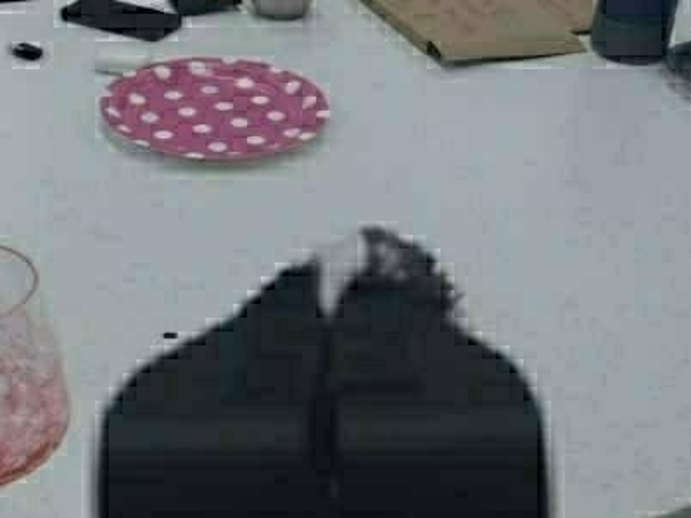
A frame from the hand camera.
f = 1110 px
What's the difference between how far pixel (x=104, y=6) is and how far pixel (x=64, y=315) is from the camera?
45.3 cm
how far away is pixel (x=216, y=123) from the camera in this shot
103.9 cm
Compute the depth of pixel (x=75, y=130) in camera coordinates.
101.0 cm
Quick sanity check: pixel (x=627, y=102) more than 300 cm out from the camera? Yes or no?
no
